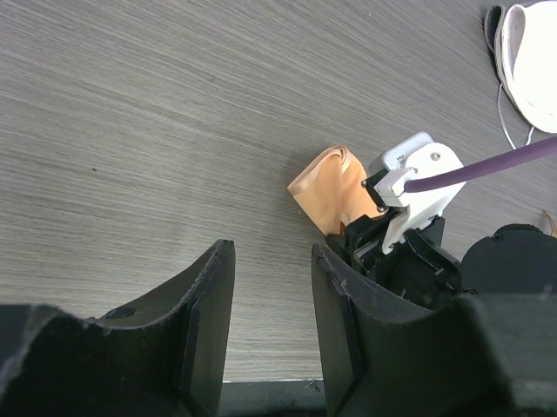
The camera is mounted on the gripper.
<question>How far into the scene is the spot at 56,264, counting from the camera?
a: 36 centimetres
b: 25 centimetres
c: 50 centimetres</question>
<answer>b: 25 centimetres</answer>
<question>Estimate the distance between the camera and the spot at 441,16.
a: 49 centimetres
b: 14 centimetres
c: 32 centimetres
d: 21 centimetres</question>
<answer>a: 49 centimetres</answer>
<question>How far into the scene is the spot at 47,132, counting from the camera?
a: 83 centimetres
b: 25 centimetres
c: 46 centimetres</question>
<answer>b: 25 centimetres</answer>
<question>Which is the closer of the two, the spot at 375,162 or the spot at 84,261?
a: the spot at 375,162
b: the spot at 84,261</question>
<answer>a: the spot at 375,162</answer>
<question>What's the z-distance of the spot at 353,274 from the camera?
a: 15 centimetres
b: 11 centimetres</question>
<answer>b: 11 centimetres</answer>
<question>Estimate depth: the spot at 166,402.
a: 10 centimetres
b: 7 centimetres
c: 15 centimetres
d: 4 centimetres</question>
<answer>b: 7 centimetres</answer>
